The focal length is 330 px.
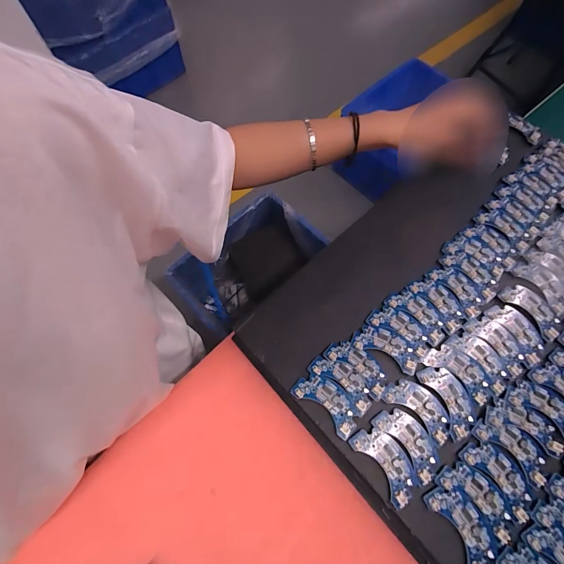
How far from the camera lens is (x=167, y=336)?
0.458m

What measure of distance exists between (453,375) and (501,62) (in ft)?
5.844

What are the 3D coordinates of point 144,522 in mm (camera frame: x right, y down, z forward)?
(-135, 237, 328)

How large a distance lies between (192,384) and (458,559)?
28.6cm

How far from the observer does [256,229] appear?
42.01 inches

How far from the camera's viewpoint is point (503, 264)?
36.6 cm

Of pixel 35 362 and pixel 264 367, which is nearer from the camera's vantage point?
pixel 35 362

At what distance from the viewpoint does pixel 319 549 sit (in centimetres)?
32.2

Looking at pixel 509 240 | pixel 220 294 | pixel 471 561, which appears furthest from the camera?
pixel 220 294

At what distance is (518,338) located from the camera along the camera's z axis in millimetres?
334

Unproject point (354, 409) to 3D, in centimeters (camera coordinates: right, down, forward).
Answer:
(6.7, 11.8, 30.8)

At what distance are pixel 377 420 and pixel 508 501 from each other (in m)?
0.119

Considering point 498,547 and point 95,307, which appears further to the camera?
point 498,547

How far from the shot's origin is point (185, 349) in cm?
47.5

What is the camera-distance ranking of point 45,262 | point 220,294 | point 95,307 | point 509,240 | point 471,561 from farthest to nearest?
point 220,294, point 509,240, point 471,561, point 95,307, point 45,262

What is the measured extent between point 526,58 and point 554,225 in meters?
1.530

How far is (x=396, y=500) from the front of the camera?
278 mm

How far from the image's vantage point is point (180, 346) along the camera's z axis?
469mm

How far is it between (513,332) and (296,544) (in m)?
0.301

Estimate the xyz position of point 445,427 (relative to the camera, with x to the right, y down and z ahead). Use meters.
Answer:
(0.148, 0.132, 0.301)

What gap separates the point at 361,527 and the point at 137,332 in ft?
0.928

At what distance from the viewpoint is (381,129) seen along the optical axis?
0.382 m

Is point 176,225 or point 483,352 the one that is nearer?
point 176,225
